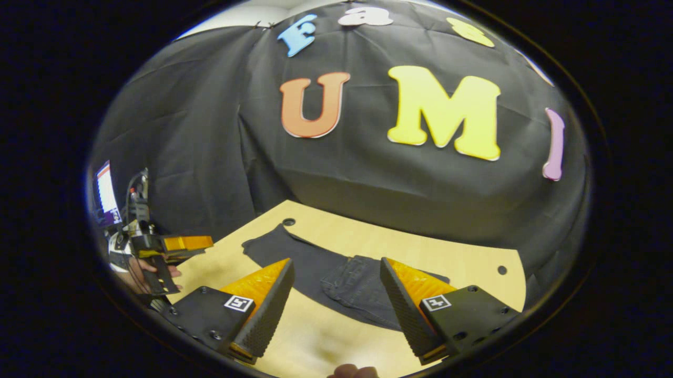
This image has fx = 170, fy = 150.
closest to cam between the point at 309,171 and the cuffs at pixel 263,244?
Pretty sure it's the cuffs at pixel 263,244.

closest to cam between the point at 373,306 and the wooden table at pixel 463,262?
Pretty sure it's the point at 373,306.

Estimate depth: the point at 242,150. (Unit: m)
Close to 0.620 metres.

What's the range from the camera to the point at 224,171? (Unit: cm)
Approximately 64.5 centimetres.

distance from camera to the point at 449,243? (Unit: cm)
It's about 49.0 centimetres away.

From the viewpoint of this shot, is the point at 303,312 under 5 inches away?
no

